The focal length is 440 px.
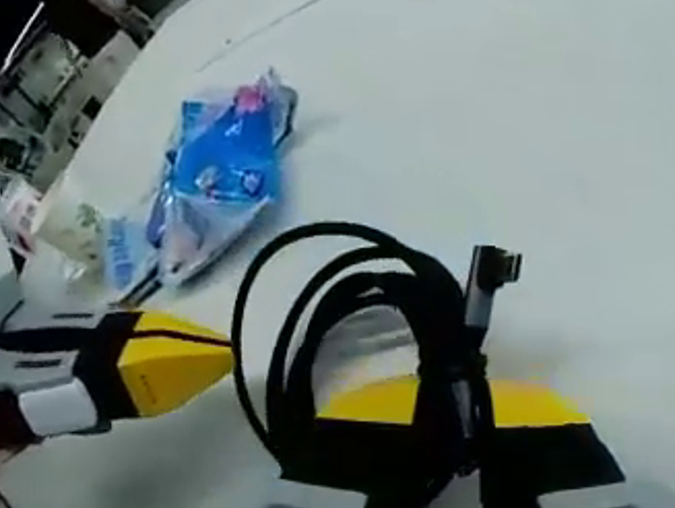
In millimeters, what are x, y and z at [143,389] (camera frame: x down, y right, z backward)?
(53, -77, -151)

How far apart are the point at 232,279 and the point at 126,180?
0.975 feet

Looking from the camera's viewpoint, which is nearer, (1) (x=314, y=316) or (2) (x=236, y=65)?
(1) (x=314, y=316)

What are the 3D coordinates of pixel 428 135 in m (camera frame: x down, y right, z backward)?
(-0.062, 0.047, -0.218)

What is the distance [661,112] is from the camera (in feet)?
0.469

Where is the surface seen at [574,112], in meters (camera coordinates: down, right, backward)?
(-0.064, 0.108, -0.171)

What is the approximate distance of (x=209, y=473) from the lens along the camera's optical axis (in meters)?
0.196

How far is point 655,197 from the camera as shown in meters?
0.132

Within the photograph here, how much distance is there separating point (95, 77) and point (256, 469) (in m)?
4.454

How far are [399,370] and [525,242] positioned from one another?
0.071 metres

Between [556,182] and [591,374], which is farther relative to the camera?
[556,182]

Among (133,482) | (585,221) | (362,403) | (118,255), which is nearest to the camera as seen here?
(362,403)

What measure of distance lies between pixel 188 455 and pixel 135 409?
0.076 m

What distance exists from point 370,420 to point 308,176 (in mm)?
186

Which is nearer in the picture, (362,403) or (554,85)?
(362,403)

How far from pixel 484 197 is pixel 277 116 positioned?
0.543 ft

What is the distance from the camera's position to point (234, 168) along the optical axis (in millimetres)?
272

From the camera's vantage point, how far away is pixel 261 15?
1.679 ft

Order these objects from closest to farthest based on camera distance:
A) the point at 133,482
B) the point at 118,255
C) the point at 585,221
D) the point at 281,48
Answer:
the point at 585,221, the point at 133,482, the point at 118,255, the point at 281,48

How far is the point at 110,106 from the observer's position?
808mm

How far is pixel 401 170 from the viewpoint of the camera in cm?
21.7

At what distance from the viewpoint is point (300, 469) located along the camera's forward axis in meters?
0.075

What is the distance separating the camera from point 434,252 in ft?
0.596
